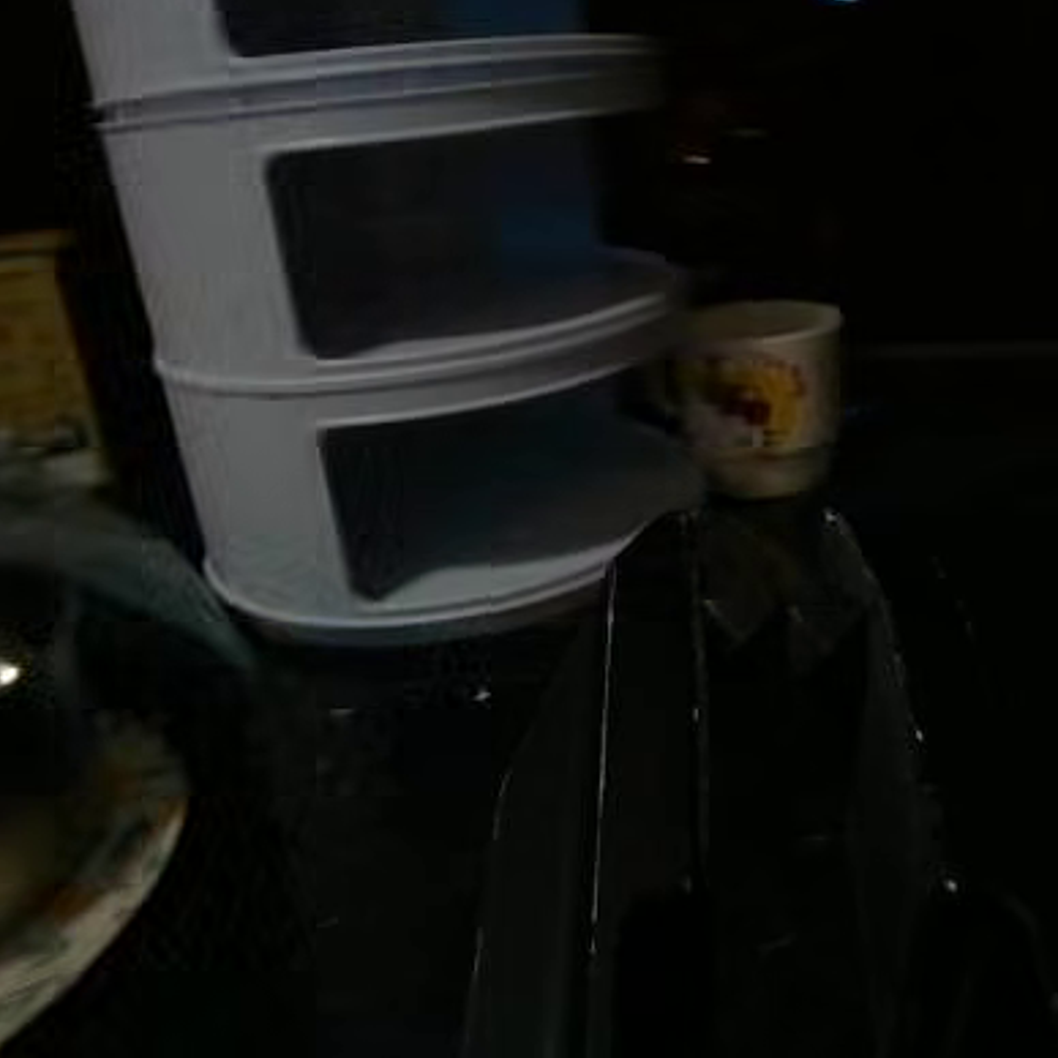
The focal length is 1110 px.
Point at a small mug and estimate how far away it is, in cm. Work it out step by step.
Pixel: (753, 391)
Edges: (677, 399), (838, 399)
Span in pixels = 838 - 677 = 161 px
True span: about 7.8 cm
Depth = focal length * true span / span in pixels = 1110 * 7.8 / 161 = 53.8 cm
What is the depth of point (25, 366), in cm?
61.5
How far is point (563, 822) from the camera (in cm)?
6.5
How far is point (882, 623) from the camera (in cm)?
8.1
